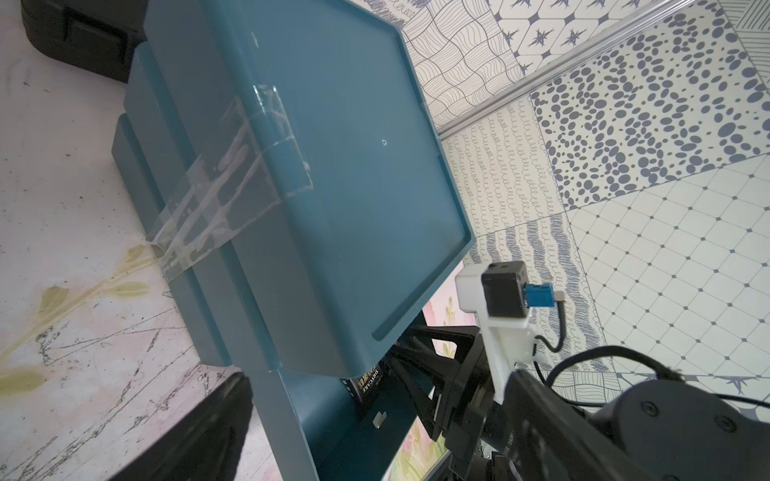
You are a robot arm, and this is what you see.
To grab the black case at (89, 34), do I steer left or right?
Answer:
left
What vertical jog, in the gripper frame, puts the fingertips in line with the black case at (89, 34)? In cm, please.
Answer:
12.5 centimeters up
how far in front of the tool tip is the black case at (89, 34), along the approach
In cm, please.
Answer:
20.2 centimeters
